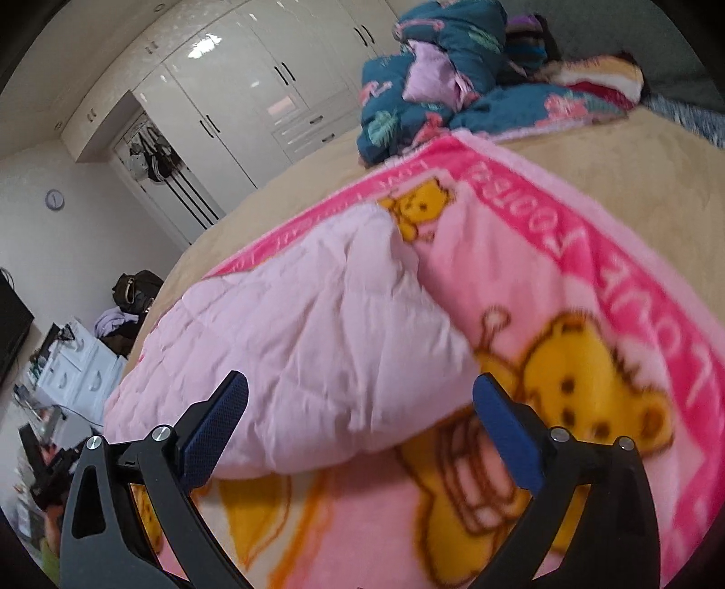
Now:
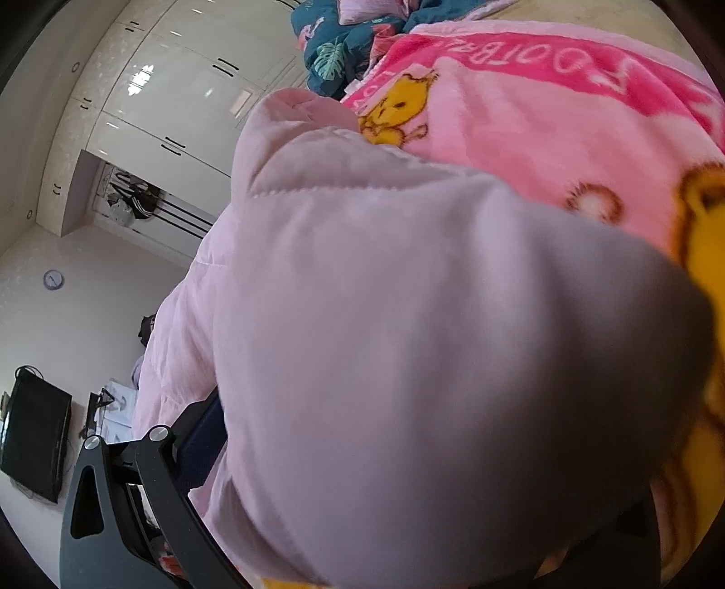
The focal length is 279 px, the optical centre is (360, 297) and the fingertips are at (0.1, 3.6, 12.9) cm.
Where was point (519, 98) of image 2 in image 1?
[495, 240]
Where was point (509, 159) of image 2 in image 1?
[468, 282]
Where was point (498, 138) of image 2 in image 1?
[469, 266]
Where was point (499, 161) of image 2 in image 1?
[462, 280]
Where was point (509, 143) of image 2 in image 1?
[473, 271]
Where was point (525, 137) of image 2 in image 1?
[483, 270]
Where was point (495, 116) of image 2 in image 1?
[475, 249]
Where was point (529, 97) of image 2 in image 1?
[501, 242]
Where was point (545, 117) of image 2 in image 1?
[501, 259]
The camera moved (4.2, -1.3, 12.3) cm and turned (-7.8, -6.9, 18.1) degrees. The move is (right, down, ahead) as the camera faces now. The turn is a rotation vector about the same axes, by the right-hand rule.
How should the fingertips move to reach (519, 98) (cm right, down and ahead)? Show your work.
Match in image 1: (495, 240)
Lens distortion: too large to triangulate
Estimated depth ≈ 13.1 cm
Right of the camera ≈ 11.0 cm
Down from the camera ≈ -13.8 cm
Offset = (right, down, depth) - fingertips = (11.0, -13.8, 13.1) - (0.1, 3.6, 12.9) = (10.9, -17.4, 0.2) cm
Between the fingers? no
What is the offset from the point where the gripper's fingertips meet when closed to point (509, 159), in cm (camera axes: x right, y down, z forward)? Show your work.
Match in image 1: (468, 282)
Lens distortion: too large to triangulate
Estimated depth ≈ 12.3 cm
Right of the camera ≈ 8.2 cm
Down from the camera ≈ -7.6 cm
Offset = (right, down, depth) - fingertips = (8.2, -7.6, 12.3) - (0.1, 3.6, 12.9) = (8.1, -11.2, -0.6) cm
Between the fingers? no
